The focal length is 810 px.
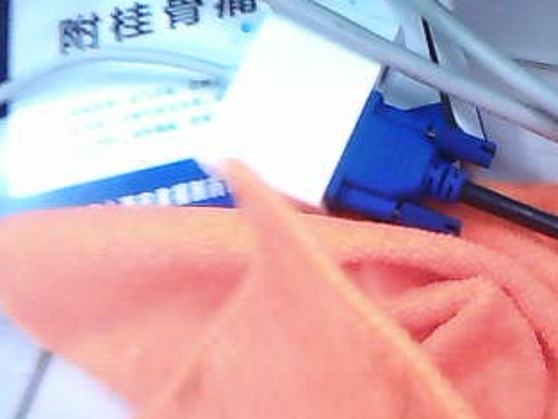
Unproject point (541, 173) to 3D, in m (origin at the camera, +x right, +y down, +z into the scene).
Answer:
(0.078, -0.010, 0.235)

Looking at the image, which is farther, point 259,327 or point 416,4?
point 416,4

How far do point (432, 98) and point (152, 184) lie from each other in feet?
0.282

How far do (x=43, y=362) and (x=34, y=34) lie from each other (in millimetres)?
104

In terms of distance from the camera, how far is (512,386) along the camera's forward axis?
20.4 cm

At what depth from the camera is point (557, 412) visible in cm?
20.4

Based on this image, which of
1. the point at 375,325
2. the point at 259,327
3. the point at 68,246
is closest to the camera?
the point at 375,325

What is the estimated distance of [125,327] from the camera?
0.239 meters

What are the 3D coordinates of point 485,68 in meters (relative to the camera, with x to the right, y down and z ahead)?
(0.057, -0.039, 0.217)

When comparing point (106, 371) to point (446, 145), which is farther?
point (106, 371)

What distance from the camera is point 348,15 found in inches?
9.80

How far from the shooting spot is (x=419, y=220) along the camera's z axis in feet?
0.700

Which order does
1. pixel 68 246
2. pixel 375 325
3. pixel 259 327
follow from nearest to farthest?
1. pixel 375 325
2. pixel 259 327
3. pixel 68 246

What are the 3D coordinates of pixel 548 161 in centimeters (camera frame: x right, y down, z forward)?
(8.1, -1.4, 23.6)

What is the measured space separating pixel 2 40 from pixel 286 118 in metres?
0.109

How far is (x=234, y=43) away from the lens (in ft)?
0.839

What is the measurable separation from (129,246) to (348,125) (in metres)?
0.067

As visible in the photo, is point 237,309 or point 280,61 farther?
point 280,61

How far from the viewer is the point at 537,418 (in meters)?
0.202

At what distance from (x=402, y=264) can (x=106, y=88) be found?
113mm

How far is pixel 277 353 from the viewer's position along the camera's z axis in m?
0.192

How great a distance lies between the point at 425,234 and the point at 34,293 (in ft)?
0.355

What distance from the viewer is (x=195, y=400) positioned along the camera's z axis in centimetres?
21.2
